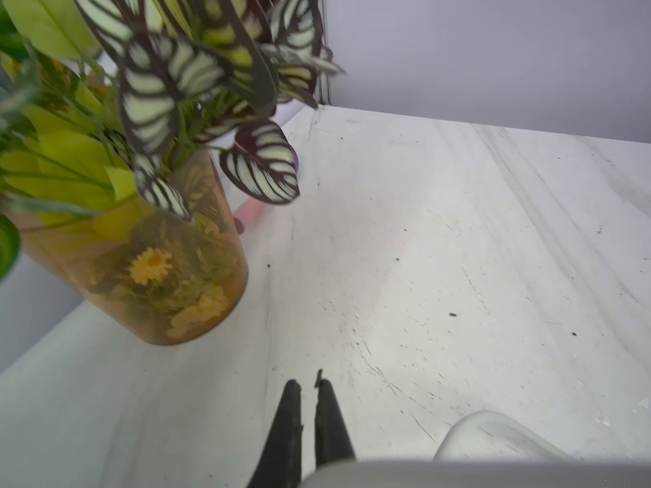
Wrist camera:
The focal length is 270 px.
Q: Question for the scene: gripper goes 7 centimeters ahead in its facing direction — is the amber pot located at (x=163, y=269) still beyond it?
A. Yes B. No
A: A
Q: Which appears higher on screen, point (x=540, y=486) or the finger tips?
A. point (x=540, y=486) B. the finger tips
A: B
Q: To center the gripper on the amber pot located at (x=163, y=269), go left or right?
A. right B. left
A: B
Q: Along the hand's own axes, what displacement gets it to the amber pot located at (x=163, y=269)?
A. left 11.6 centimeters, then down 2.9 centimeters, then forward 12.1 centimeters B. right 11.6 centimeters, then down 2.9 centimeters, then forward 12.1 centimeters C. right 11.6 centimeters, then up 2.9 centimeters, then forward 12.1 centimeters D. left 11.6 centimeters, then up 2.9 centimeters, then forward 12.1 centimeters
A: A
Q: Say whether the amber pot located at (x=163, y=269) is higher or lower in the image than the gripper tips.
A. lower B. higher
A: B
